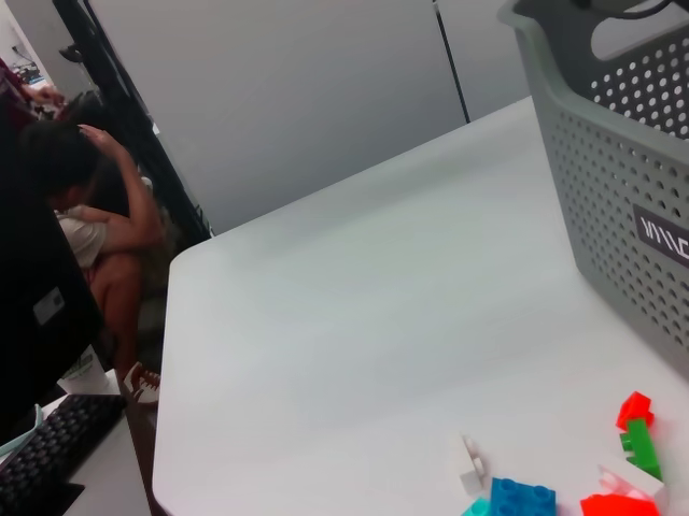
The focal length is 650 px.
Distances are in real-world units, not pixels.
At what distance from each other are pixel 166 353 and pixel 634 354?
40.1 centimetres

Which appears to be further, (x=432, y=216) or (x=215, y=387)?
(x=432, y=216)

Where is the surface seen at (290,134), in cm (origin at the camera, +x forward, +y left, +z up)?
(86.0, 8.0, 16.7)

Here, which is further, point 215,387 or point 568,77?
point 215,387

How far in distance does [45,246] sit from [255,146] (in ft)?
0.980

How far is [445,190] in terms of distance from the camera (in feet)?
2.184

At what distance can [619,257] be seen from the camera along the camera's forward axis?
14.56 inches

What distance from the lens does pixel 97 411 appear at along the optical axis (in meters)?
0.898

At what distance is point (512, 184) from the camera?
2.045 ft

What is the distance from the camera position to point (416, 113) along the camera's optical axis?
0.874m

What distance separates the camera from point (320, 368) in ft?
1.627

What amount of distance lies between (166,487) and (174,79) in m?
0.527

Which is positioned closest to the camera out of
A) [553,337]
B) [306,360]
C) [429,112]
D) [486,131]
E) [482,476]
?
[482,476]

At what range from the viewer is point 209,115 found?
0.833 meters

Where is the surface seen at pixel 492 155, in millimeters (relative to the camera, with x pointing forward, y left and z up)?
(692, -150, 113)

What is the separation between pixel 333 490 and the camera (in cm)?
39.1

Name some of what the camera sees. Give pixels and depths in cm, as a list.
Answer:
- bin (630, 205): 32.9 cm

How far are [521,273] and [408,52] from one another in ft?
1.445
